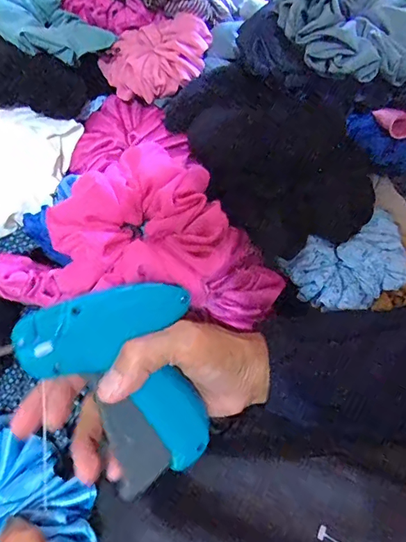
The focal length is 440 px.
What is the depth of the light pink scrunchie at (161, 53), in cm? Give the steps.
Opposite edges: (103, 76), (211, 34)
Real span ≈ 10.4 cm
Span in pixels = √((211 − 103)² + (76 − 34)²) = 116 px
Depth = focal length × real span / span in pixels = 440 × 10.4 / 116 = 39.4 cm
